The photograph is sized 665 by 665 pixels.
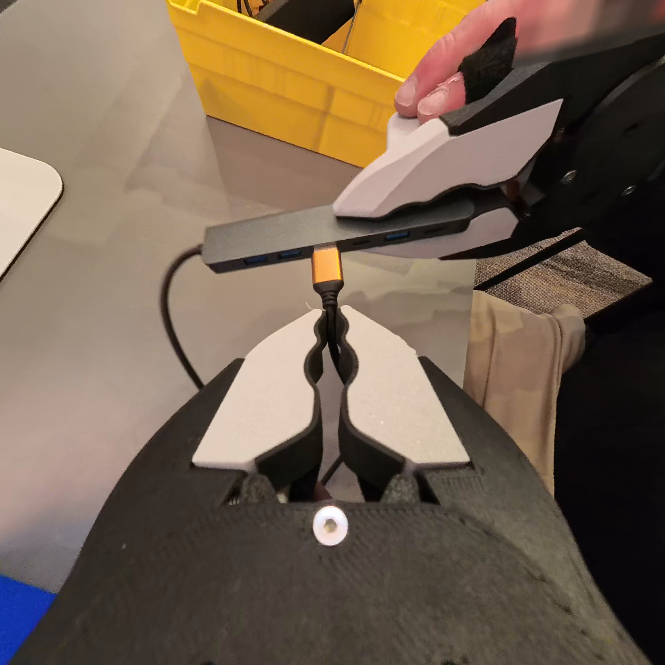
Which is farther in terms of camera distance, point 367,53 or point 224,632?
point 367,53

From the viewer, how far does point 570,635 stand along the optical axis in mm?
38

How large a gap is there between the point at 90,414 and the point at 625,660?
281 millimetres

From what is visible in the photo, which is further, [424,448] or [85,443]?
[85,443]

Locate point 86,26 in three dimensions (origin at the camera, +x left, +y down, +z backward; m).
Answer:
(0.274, -0.341, -0.311)

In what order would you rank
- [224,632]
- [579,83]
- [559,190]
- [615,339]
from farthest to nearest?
[615,339] > [559,190] > [579,83] > [224,632]

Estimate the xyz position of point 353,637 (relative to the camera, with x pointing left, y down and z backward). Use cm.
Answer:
(-0.3, 4.2, -3.8)

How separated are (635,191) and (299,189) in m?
0.27

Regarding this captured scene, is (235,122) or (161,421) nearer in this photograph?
(161,421)

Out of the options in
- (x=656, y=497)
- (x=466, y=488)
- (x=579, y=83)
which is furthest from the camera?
(x=656, y=497)

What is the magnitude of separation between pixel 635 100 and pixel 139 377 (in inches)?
12.40

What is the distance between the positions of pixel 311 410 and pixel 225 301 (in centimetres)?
20.7

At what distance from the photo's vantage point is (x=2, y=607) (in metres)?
0.15

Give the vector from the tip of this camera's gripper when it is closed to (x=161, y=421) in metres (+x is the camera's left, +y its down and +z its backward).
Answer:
(0.133, 0.080, -0.074)

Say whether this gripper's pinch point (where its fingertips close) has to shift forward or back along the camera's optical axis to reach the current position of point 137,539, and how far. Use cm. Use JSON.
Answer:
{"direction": "back", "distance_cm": 9.2}

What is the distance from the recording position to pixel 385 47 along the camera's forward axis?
365mm

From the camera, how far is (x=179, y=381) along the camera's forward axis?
8.97 inches

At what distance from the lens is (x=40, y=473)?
0.19 m

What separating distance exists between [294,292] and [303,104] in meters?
0.18

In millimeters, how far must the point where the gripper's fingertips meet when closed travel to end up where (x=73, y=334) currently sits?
222

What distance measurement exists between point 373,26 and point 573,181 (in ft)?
1.29

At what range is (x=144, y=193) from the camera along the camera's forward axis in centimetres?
26.9

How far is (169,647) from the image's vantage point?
37 millimetres

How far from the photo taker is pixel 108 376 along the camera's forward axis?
21.9cm

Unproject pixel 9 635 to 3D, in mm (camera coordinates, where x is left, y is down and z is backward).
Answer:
(159, 149, -137)

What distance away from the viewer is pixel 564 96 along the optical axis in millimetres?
100

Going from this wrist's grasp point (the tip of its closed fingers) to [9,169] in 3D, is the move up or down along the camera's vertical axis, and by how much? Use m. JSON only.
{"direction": "up", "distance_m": 0.133}
